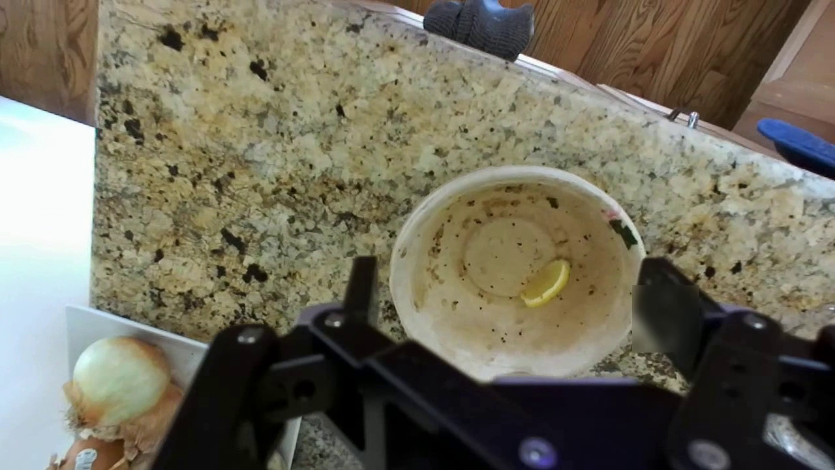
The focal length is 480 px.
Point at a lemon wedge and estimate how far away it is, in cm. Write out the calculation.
Location: (549, 279)
Opposite edges: (525, 303), (569, 264)
Apparent size = sqrt((569 - 525)**2 + (303 - 264)**2) = 59 px
Actual size ~ 5.5 cm
Depth = focal length * actual size / apparent size = 480 * 5.5 / 59 = 44.7 cm
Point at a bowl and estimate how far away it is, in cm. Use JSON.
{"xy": [514, 217], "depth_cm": 42.6}
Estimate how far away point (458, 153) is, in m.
0.420
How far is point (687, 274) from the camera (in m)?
0.435
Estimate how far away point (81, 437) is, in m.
0.550
